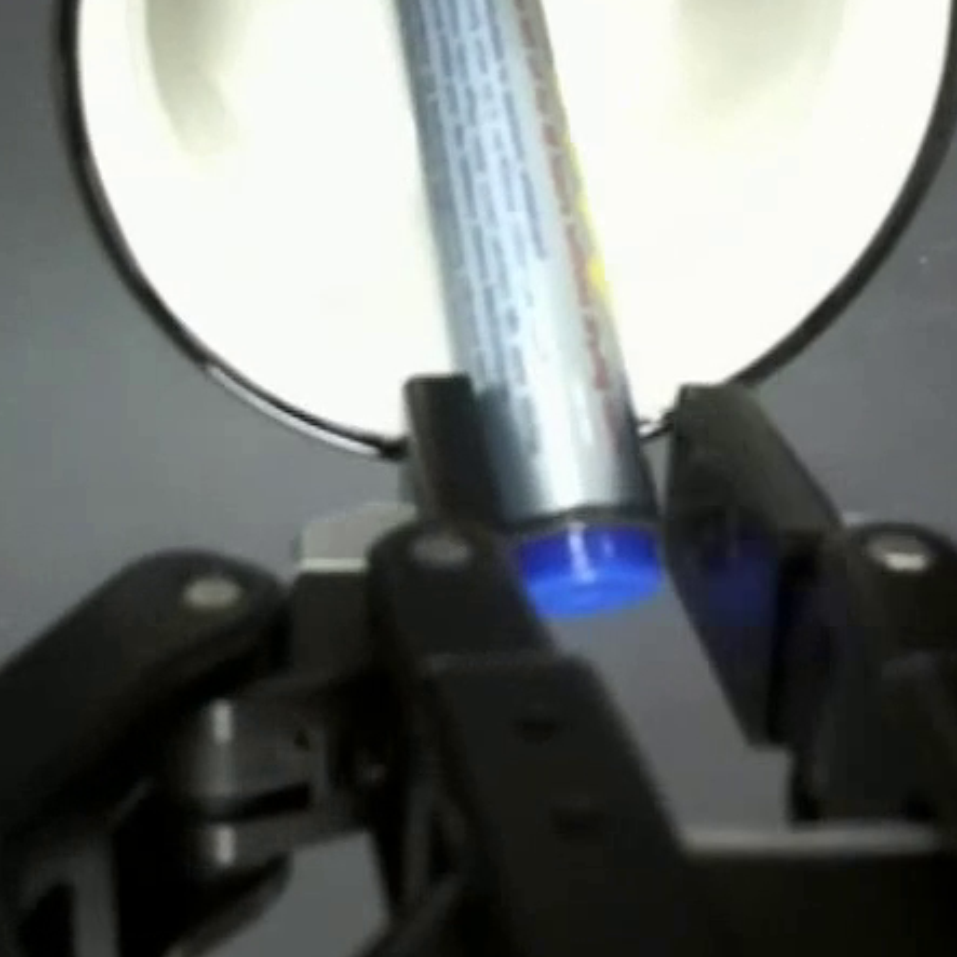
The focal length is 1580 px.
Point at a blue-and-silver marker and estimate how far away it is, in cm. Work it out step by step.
Pixel: (500, 104)
Opposite edges: (421, 156), (564, 124)
Size in pixels = √((564 - 421)² + (156 - 124)²) = 147 px
True size ≈ 1.7 cm
Depth = focal length · true size / size in pixels = 1580 · 1.7 / 147 = 18.3 cm
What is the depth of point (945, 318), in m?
0.280
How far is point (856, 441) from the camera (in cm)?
28.9
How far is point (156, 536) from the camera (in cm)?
29.0
